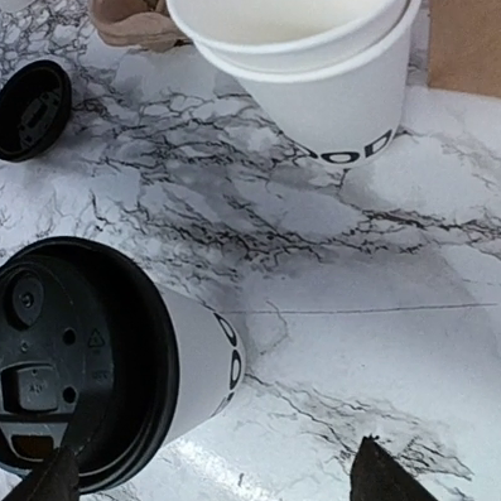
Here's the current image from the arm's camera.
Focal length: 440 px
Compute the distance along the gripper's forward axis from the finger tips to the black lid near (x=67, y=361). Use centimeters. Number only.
3.2
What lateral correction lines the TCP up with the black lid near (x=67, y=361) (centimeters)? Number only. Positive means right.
-4.3
